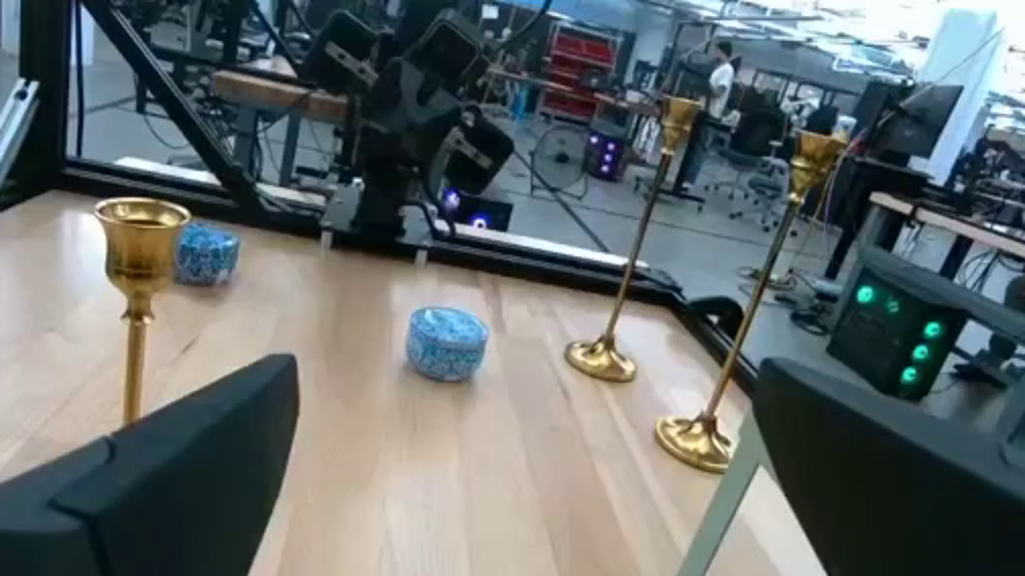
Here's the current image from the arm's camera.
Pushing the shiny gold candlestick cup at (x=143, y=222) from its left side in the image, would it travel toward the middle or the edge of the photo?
The middle.
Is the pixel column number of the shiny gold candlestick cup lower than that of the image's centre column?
Yes.
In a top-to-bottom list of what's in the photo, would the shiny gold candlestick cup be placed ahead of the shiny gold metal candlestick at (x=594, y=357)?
Yes.
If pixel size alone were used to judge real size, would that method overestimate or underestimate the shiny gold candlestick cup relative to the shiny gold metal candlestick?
Overestimate.
